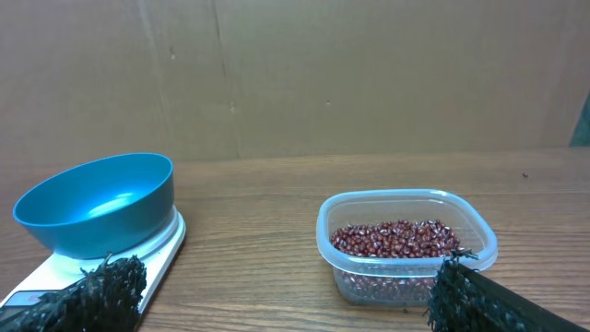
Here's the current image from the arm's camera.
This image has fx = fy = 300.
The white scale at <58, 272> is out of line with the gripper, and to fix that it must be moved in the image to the right.
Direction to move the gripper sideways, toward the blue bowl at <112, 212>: left.
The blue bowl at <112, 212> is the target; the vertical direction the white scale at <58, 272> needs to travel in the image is up.
